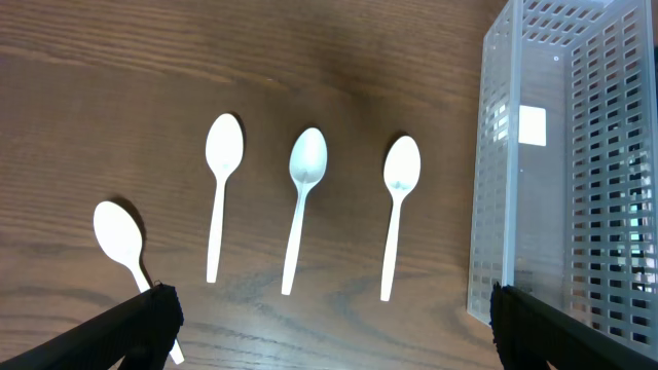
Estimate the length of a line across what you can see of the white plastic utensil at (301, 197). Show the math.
Actual span ≈ 16.8 cm
Endpoints: (286, 294), (313, 128)
Apparent span = √((313 − 286)² + (294 − 128)²) = 168 px
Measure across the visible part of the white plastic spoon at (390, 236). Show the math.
Actual span ≈ 16.8 cm
Endpoints: (380, 299), (407, 135)
Apparent span = √((407 − 380)² + (299 − 135)²) = 166 px
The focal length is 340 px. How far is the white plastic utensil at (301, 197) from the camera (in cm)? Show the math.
Depth = focal length × actual span / apparent span = 340 × 16.8 / 168 = 34.0 cm
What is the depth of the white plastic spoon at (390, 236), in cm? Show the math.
Depth = focal length × actual span / apparent span = 340 × 16.8 / 166 = 34.4 cm
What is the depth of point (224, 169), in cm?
33.8
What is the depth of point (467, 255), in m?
0.346
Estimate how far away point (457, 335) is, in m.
0.331
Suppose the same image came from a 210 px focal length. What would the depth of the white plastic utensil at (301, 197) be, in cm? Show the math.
Depth = focal length × actual span / apparent span = 210 × 16.8 / 168 = 21.0 cm
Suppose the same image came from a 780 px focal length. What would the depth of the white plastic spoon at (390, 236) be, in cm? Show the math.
Depth = focal length × actual span / apparent span = 780 × 16.8 / 166 = 78.9 cm
